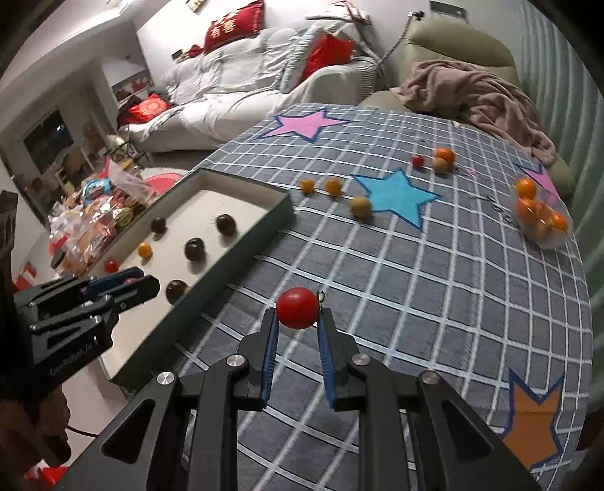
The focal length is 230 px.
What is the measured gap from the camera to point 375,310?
0.638 feet

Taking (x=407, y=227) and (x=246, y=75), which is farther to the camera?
(x=246, y=75)

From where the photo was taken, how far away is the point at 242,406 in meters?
0.061

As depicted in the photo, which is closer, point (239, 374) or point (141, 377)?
point (239, 374)

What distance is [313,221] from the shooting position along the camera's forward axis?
27.4 cm

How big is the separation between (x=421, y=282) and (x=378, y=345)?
76mm

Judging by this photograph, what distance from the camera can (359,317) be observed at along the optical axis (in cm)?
19.4

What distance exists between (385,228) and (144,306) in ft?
0.981

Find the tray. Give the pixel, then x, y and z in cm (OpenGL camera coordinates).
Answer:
(211, 271), at (-8.0, -1.3, -21.1)

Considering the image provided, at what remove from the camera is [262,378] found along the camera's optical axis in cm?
6.8

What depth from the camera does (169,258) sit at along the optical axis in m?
0.275

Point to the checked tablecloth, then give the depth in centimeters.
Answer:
(415, 283), 20.2 centimeters

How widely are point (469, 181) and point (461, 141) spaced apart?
17.5 cm

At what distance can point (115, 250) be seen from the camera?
285mm

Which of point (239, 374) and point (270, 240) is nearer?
point (239, 374)

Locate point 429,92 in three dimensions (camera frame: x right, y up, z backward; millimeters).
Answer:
(500, 619, -595)

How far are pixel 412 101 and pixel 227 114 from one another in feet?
3.416

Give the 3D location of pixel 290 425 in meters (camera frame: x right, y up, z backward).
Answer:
(-0.004, -0.129, -0.146)

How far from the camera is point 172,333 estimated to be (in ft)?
0.644
